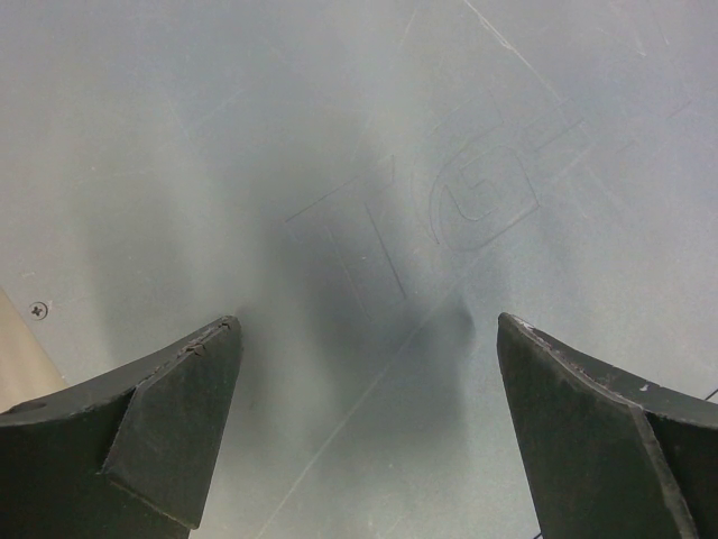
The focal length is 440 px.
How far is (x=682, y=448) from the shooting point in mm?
60

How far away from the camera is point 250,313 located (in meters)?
0.153

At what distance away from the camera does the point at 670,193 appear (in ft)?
0.579

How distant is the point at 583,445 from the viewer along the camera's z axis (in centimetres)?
8.8

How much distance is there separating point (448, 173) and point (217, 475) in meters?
0.136

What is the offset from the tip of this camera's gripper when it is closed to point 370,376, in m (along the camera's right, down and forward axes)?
(0.001, 0.019, 0.008)

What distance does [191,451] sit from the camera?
11.0 centimetres

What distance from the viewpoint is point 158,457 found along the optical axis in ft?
0.304

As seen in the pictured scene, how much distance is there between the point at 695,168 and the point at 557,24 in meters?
0.082

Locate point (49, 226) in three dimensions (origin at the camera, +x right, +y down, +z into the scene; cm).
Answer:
(-10.6, -1.5, 14.6)

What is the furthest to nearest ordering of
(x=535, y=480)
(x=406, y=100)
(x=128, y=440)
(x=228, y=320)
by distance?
(x=406, y=100), (x=228, y=320), (x=535, y=480), (x=128, y=440)

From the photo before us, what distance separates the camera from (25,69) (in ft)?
0.486

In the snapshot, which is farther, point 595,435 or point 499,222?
point 499,222

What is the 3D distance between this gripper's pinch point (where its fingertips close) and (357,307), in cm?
1.1

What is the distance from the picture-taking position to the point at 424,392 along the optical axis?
0.160 m

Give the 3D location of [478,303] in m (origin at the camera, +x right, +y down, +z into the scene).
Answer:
(0.043, 0.013, 0.164)

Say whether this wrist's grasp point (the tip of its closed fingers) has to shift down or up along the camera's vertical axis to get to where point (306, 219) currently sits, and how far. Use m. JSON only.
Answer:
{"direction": "up", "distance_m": 0.037}

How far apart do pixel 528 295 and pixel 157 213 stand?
0.138m

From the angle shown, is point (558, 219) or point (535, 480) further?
point (558, 219)

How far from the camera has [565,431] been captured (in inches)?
3.78

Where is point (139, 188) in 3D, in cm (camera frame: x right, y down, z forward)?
(-7.8, -2.8, 15.0)

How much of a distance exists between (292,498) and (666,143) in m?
0.201

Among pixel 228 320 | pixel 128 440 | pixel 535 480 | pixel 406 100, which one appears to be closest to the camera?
pixel 128 440

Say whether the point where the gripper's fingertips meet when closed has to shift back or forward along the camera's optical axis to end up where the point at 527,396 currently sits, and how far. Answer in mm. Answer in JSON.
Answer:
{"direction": "back", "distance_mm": 30}

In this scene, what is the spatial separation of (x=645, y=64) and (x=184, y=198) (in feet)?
0.622

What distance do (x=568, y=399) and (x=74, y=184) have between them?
163 mm

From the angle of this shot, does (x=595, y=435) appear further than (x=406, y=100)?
No
